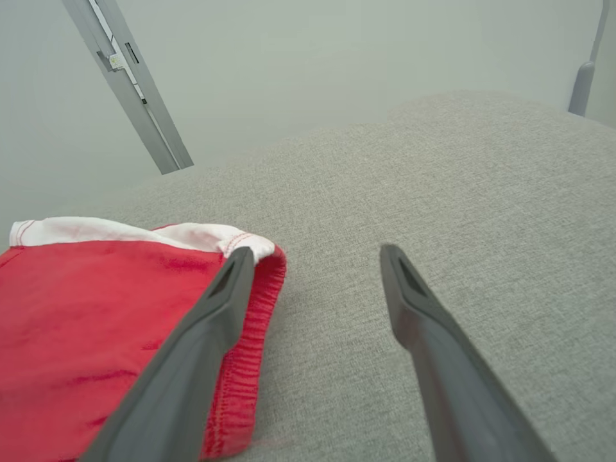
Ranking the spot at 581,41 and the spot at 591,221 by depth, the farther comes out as the spot at 581,41.
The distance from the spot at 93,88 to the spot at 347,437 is seventy centimetres.
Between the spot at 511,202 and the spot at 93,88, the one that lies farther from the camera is the spot at 93,88.
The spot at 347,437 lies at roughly thirteen centimetres from the camera.
